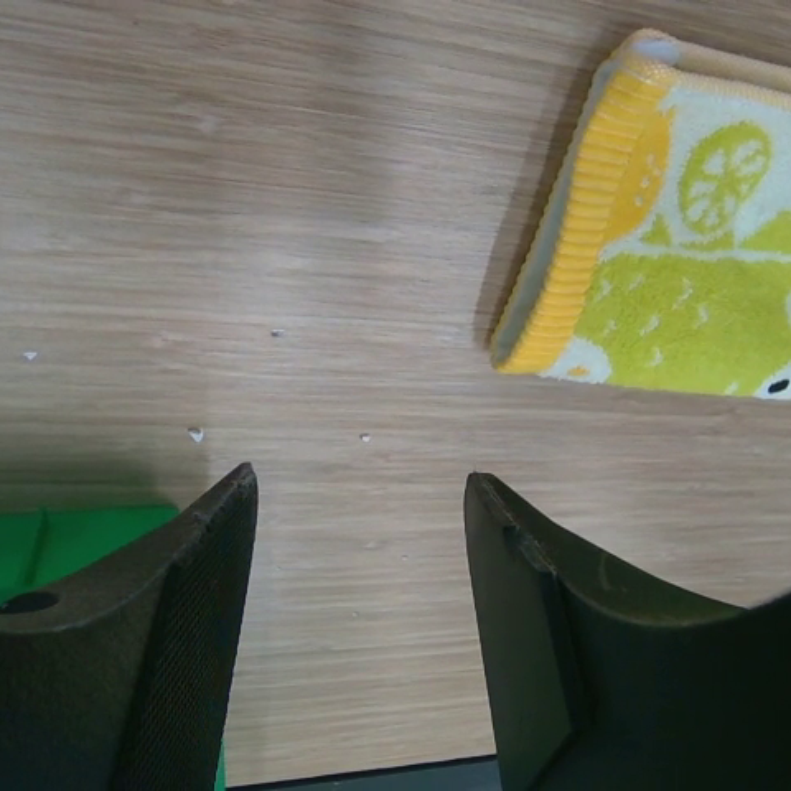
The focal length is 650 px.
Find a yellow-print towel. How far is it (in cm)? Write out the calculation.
Location: (717, 251)
Opposite edges: (697, 390), (729, 54)
Span in the image = sqrt((729 - 697)^2 + (390 - 54)^2) = 338 px
Physical span ≈ 12.1 cm
Depth = focal length * physical span / span in the image = 650 * 12.1 / 338 = 23.3 cm
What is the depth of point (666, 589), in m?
0.078
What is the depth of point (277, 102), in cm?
18.8
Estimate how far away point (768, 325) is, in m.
0.256
